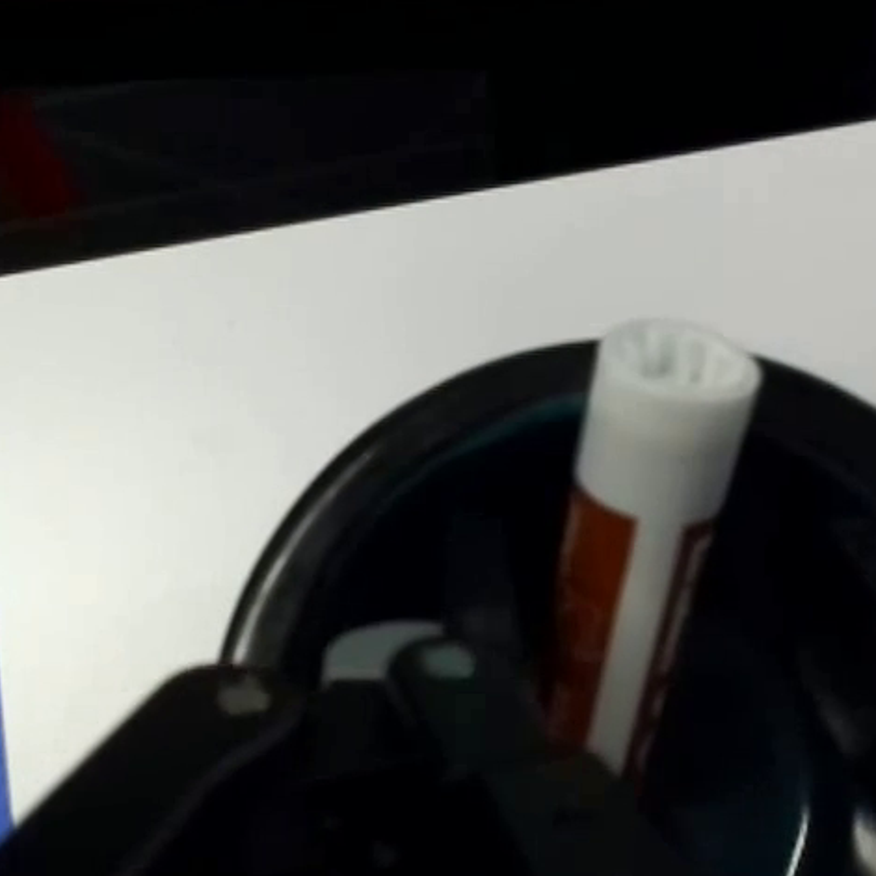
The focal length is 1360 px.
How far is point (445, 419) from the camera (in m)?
0.172
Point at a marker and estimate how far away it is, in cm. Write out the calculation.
Position in the image: (638, 553)
Edges: (568, 520), (701, 562)
Size in pixels = sqrt((701 - 568)^2 + (562 - 520)^2) = 139 px
Real size ≈ 1.7 cm
Distance = focal length * real size / size in pixels = 1360 * 1.7 / 139 = 16.6 cm
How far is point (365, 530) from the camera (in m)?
0.168
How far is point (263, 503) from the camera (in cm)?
26.2
